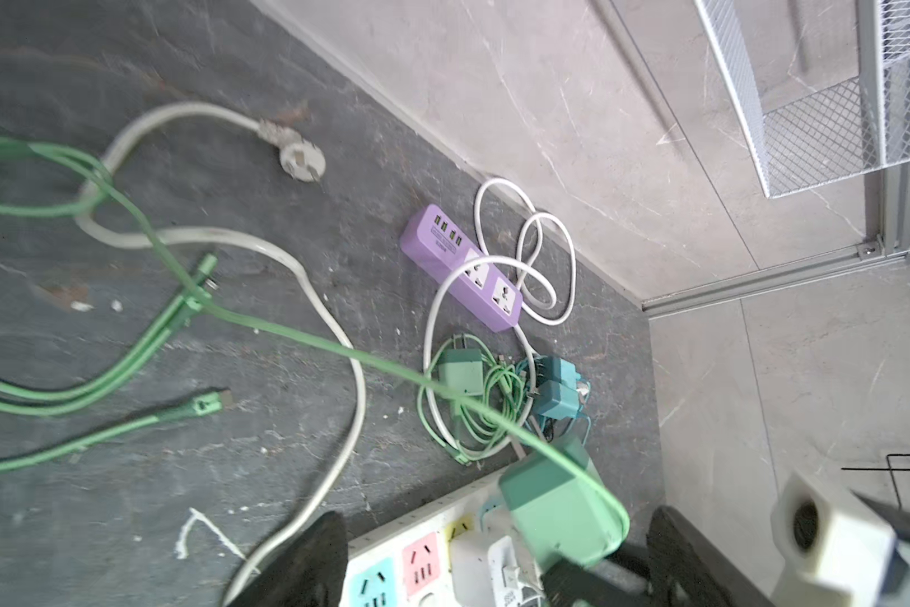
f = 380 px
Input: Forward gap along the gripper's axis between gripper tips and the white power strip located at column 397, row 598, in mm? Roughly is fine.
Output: ~103 mm.
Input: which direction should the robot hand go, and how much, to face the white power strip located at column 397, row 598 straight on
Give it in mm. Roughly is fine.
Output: 75 mm left / 212 mm down.
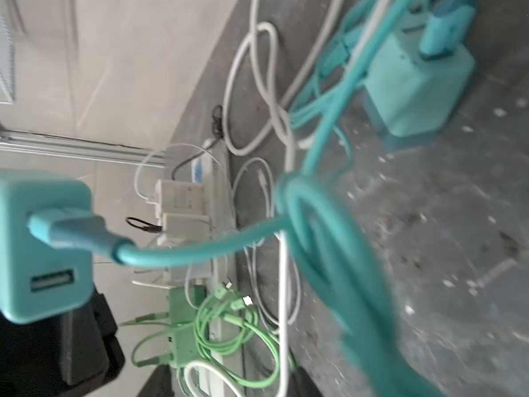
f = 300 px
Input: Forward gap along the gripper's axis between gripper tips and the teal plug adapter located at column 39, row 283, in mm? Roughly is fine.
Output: ~13 mm.
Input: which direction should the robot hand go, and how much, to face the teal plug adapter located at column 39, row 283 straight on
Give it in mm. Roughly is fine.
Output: 58 mm left / 26 mm up.
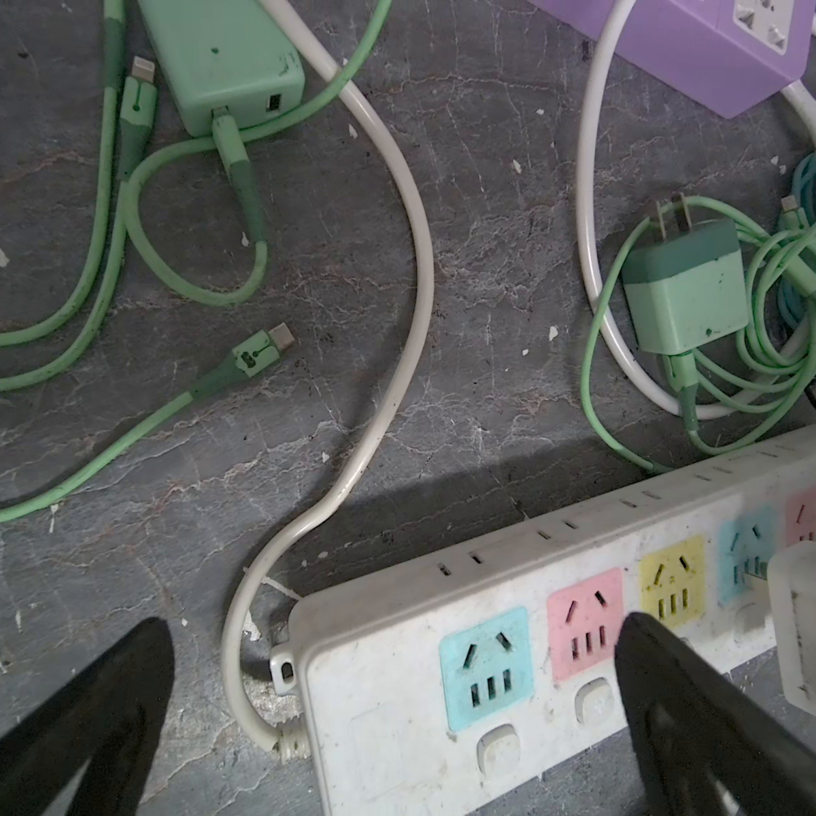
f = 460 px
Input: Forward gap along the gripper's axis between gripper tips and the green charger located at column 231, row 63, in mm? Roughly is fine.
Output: ~104 mm.
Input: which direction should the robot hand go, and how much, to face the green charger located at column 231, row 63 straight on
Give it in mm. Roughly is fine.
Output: 48 mm left / 107 mm up.
